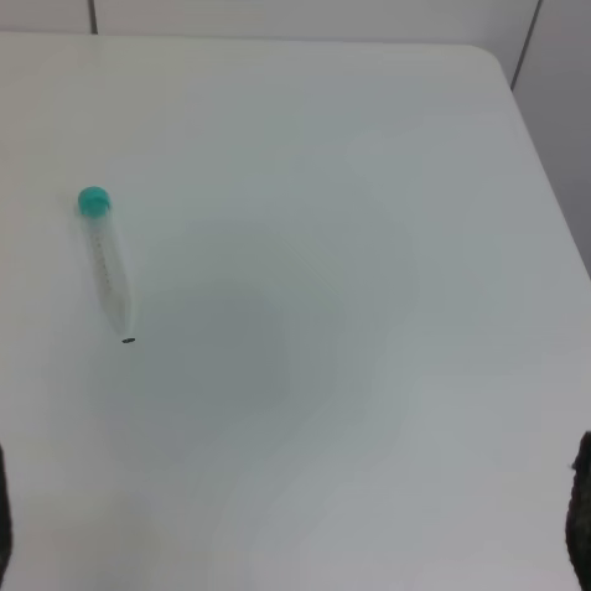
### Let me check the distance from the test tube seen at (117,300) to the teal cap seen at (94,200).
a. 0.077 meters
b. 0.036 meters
a

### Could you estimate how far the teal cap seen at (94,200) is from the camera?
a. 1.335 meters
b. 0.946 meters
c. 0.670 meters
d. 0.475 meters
d

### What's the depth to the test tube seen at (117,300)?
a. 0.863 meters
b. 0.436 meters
b

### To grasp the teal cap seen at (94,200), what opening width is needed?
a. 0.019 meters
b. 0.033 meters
a

